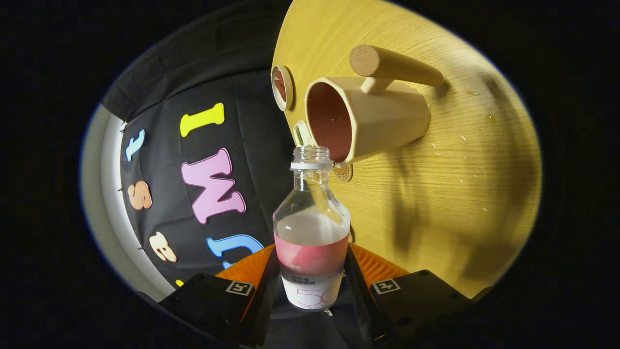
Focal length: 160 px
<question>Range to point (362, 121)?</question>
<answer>The z-distance from the camera to point (362, 121) is 9.9 cm.</answer>
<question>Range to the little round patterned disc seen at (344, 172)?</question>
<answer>The z-distance from the camera to the little round patterned disc seen at (344, 172) is 33.9 cm.</answer>
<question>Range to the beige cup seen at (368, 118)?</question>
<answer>The z-distance from the camera to the beige cup seen at (368, 118) is 10.0 cm.</answer>
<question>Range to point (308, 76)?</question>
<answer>The z-distance from the camera to point (308, 76) is 31.4 cm.</answer>
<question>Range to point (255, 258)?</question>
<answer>The z-distance from the camera to point (255, 258) is 11.1 cm.</answer>
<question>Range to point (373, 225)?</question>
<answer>The z-distance from the camera to point (373, 225) is 29.6 cm.</answer>
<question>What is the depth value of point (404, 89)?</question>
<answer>In this image, the depth of point (404, 89) is roughly 11.2 cm.</answer>
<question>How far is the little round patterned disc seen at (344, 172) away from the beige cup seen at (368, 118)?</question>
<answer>The little round patterned disc seen at (344, 172) and the beige cup seen at (368, 118) sit about 24.3 cm from each other.</answer>
